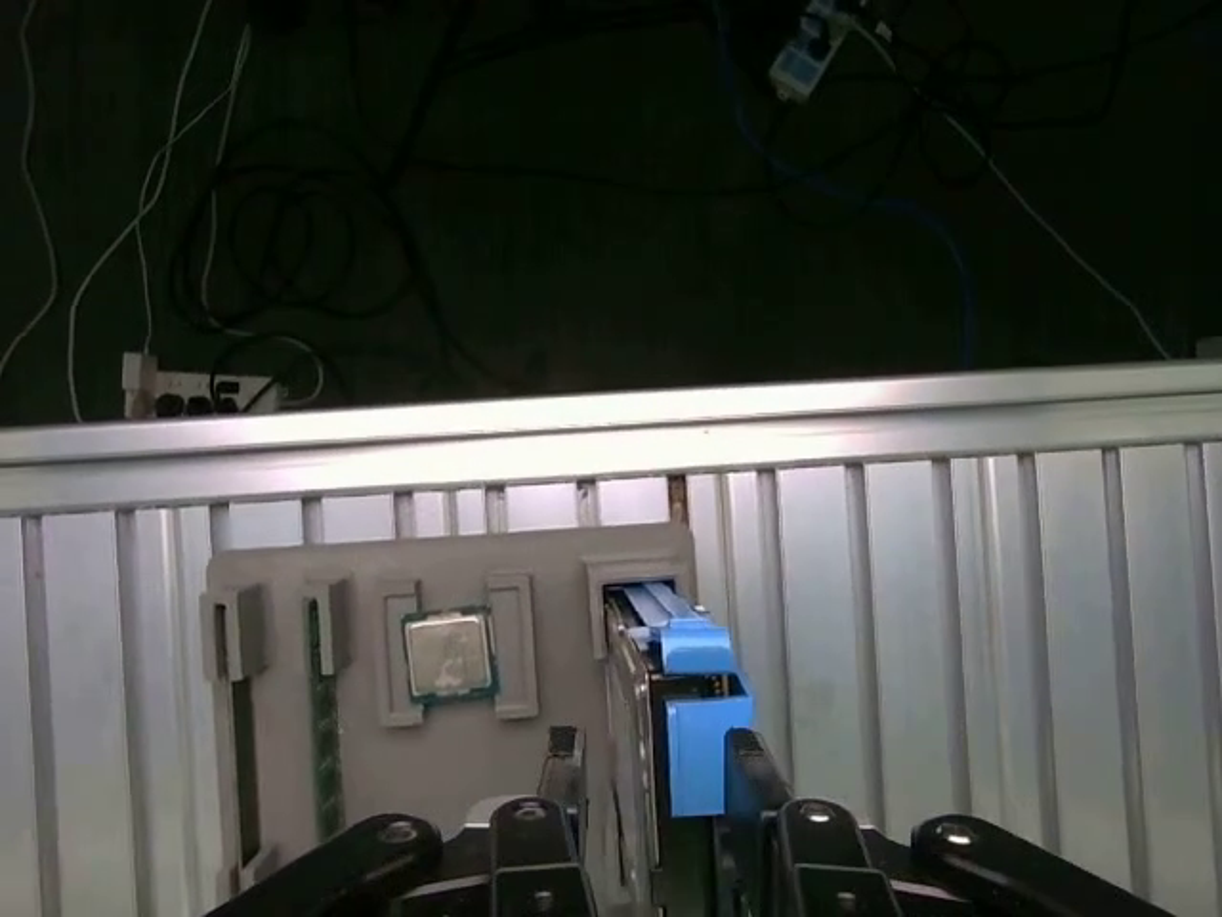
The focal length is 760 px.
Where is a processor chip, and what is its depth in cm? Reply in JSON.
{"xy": [449, 656], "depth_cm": 30.6}
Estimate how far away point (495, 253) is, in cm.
115.3
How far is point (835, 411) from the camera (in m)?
0.34
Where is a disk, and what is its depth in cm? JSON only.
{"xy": [697, 698], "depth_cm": 17.1}
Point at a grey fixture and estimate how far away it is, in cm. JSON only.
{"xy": [564, 652], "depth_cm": 31.8}
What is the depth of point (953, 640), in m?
0.34
